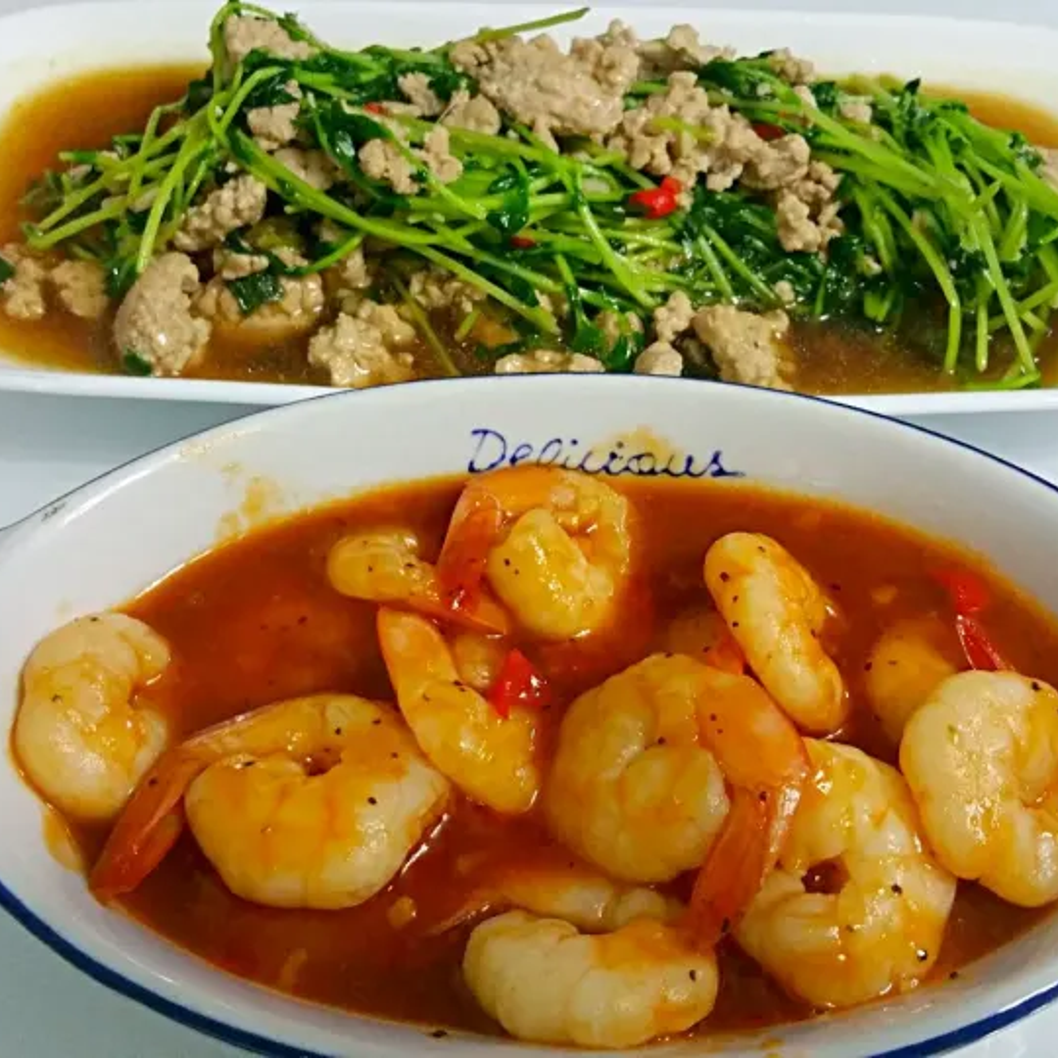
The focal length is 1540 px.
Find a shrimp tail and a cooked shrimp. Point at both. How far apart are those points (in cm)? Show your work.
Shrimp tail: pixel (161, 808), depth ≈ 23.4 cm
Cooked shrimp: pixel (287, 804), depth ≈ 22.6 cm
Difference in the image plane ≈ 2.1 cm
Depth difference = 23.4 - 22.6 = 0.8 cm
Straight-line distance = √(difference in the image plane² + depth difference²) = √(2.1² + 0.8²) = 2.2 cm
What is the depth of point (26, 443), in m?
0.337
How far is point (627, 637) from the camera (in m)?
0.266
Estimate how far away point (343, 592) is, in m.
0.264
